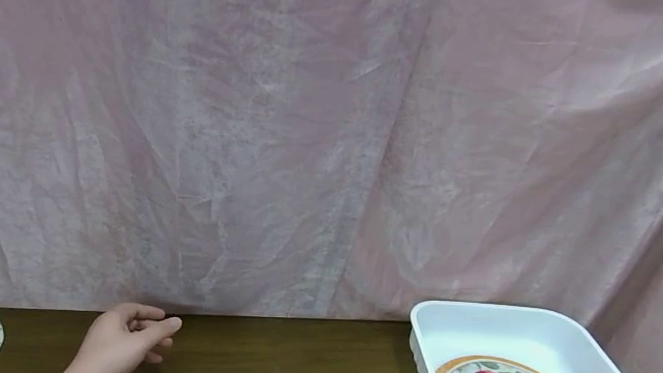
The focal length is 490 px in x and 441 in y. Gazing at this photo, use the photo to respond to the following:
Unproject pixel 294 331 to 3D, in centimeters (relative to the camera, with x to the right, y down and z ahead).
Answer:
(-5.6, 25.2, 75.2)

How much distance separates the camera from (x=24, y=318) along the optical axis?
66.2cm

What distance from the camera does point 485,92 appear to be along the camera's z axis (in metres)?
0.563

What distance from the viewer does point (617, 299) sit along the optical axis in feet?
2.693

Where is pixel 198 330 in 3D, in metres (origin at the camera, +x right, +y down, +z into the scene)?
(-0.202, 0.243, 0.710)

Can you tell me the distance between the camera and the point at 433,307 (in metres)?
0.721

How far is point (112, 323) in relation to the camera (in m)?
0.496

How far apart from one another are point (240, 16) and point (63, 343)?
55.5 cm

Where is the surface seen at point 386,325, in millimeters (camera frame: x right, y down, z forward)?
(86, 248, 793)

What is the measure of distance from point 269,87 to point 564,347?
0.585 meters

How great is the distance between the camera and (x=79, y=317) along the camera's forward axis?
2.323ft

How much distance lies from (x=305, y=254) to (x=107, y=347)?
30.1 centimetres

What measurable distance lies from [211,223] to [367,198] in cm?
20.1

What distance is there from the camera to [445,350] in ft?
2.390

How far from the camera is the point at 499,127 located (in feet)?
1.919

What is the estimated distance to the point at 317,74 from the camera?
0.516m
